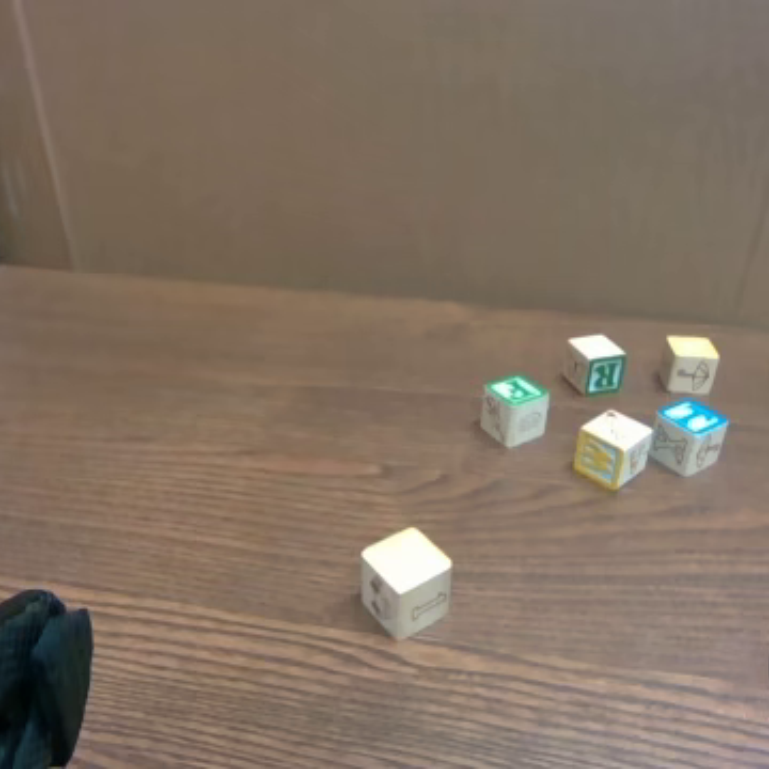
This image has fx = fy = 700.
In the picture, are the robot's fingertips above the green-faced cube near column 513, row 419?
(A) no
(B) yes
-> A
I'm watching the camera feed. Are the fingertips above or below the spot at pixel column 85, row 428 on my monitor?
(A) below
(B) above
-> A
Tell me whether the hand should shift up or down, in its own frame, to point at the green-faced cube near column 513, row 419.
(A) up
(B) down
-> B
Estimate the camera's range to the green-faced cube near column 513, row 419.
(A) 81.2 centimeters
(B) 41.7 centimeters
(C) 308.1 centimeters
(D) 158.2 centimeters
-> B
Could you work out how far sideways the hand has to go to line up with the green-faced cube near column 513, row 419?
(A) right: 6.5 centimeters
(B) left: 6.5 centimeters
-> A
